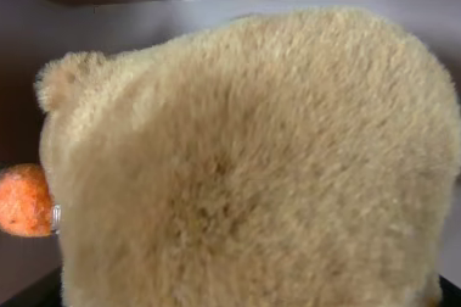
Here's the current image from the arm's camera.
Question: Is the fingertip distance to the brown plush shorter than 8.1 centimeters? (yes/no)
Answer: Yes

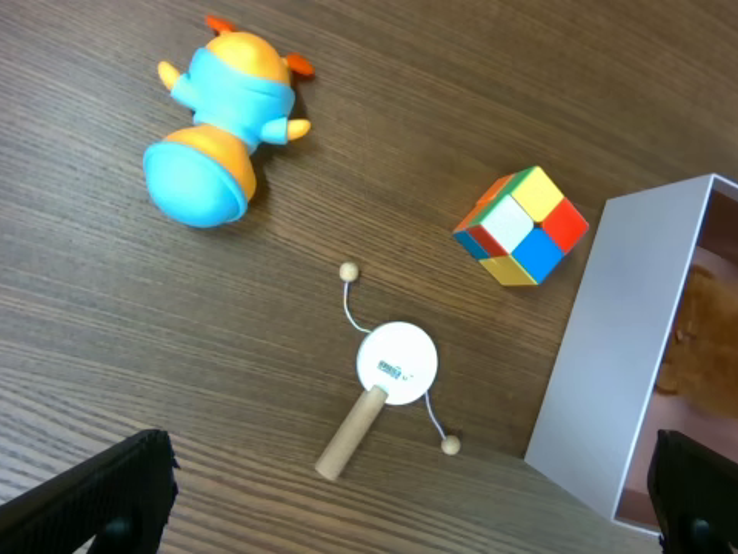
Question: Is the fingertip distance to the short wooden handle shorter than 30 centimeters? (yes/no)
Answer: Yes

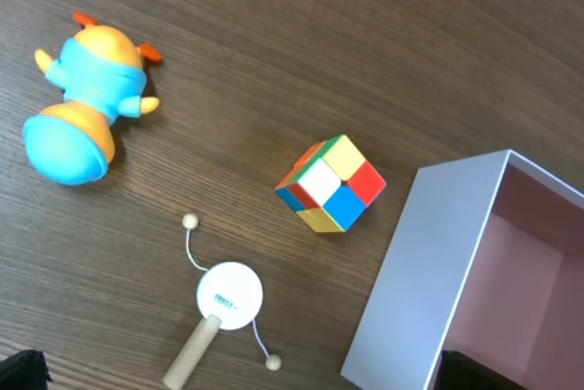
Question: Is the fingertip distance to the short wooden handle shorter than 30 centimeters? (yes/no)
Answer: Yes

